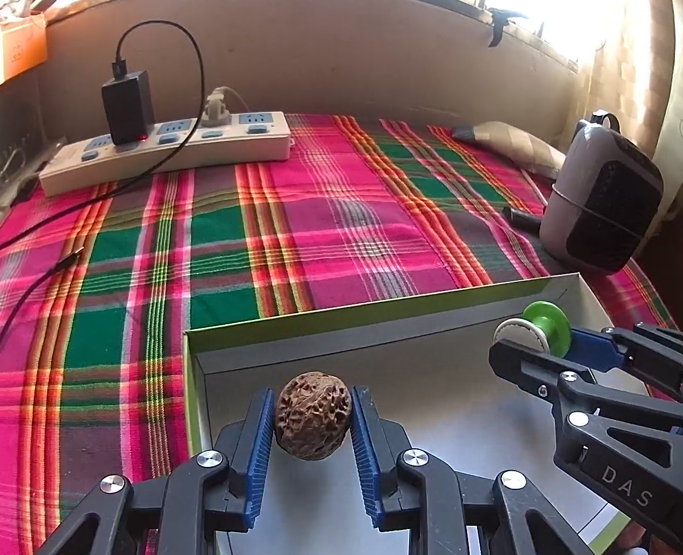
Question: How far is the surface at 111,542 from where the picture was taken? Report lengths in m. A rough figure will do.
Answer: 0.04 m

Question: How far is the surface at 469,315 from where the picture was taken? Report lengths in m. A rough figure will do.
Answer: 0.17 m

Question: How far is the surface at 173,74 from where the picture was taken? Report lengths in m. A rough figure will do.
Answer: 0.34 m

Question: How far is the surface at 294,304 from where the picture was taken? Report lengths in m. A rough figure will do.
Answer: 0.17 m

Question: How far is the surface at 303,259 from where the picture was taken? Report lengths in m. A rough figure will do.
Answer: 0.20 m

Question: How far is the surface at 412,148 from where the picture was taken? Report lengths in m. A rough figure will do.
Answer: 0.36 m

